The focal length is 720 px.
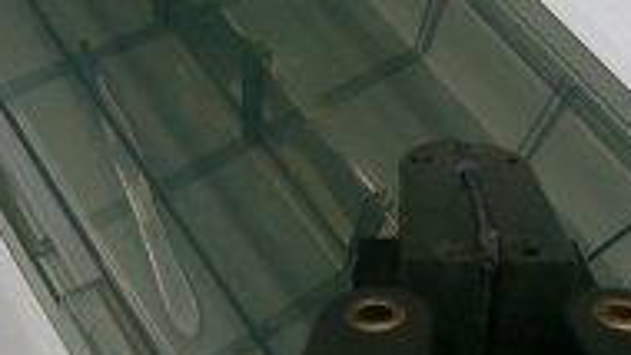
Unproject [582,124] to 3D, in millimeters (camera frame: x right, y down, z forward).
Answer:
(70, -14, 183)

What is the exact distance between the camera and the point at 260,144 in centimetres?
20.4

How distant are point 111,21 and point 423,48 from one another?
96 millimetres

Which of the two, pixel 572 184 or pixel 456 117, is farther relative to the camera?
pixel 456 117

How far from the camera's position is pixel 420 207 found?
9.0 cm

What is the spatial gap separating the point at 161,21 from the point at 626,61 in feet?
0.51

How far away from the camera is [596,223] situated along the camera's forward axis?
196mm

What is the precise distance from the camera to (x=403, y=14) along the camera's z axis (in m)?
0.23

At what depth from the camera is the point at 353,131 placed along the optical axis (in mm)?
213

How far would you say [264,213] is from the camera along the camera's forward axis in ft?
0.65

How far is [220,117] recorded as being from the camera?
0.21m

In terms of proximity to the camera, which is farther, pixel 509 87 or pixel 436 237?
pixel 509 87

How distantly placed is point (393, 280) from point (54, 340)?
0.12 metres

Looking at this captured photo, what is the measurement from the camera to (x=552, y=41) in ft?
0.60

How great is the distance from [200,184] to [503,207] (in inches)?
4.87

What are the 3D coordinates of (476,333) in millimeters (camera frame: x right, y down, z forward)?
(18, 17, 79)

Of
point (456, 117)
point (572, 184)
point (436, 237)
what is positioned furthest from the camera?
point (456, 117)

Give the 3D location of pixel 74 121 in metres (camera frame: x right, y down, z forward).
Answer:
(-0.065, -0.016, 0.206)

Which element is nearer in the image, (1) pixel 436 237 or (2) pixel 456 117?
(1) pixel 436 237

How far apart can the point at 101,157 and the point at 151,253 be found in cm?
3.2

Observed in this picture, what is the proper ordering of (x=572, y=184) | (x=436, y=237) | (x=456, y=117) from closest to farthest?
(x=436, y=237)
(x=572, y=184)
(x=456, y=117)

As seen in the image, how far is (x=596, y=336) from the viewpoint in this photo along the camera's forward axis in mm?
67

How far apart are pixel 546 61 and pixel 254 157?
3.31 inches
